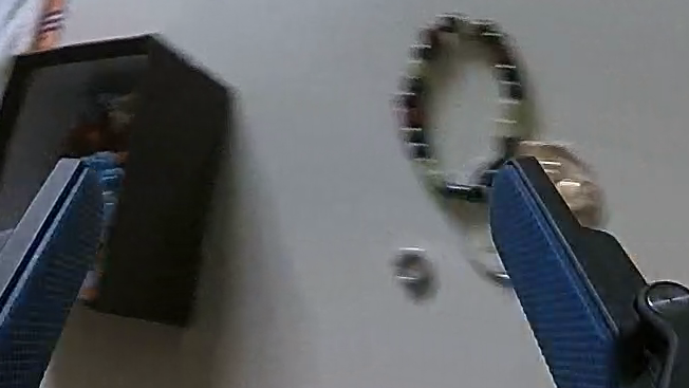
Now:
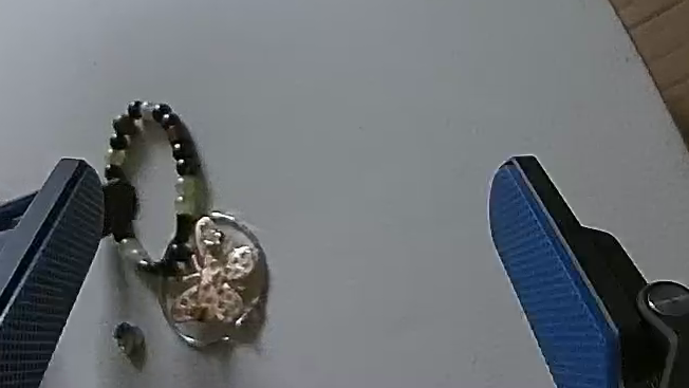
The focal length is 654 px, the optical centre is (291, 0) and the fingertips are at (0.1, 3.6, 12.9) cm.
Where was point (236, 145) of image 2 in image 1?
[573, 75]
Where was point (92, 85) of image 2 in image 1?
out of view
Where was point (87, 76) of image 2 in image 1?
out of view
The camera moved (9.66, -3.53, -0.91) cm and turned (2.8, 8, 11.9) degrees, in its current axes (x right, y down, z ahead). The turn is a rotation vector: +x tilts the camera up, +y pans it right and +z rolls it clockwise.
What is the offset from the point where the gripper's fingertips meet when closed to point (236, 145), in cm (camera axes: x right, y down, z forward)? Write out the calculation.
Same point in image 1: (573, 75)
Lens distortion: too large to triangulate
Estimated depth ≈ 24.2 cm
Right of the camera = (x - centre x) × depth / focal length = (236 - 291) × 24.2 / 654 = -2.0 cm
Down from the camera = (y - centre y) × depth / focal length = (145 - 0) × 24.2 / 654 = 5.4 cm
Offset = (right, down, depth) - fingertips = (-2.0, 5.4, 24.2) - (0.1, 3.6, 12.9) = (-2.1, 1.8, 11.3) cm
Between the fingers? no
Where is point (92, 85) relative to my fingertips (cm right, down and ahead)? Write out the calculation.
Same point in image 1: out of view, so can't triangulate
Estimated depth ≈ 30.1 cm
Right of the camera ≈ -9.5 cm
Down from the camera ≈ 4.1 cm
Offset = (right, down, depth) - fingertips = (-9.5, 4.1, 30.1) - (0.1, 3.6, 12.9) = (-9.6, 0.5, 17.2) cm
Between the fingers? no
